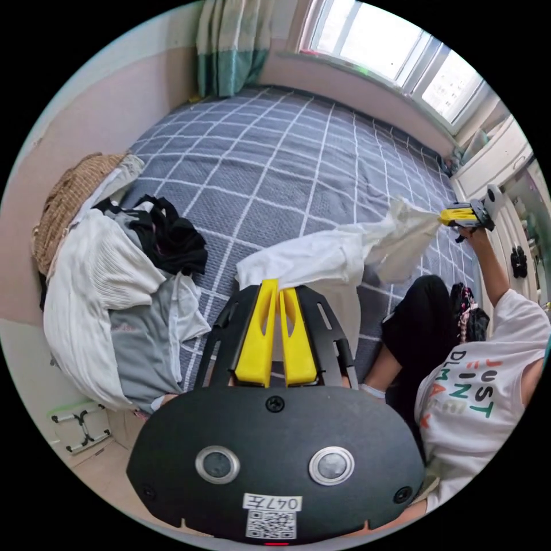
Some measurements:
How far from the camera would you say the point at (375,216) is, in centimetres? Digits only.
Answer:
58.7
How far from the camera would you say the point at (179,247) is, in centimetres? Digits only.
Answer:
36.4
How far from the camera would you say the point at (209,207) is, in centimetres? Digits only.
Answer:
47.4
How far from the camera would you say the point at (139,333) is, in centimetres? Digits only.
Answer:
29.5
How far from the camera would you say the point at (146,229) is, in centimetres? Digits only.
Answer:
33.9
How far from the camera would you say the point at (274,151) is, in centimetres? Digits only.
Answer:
57.3
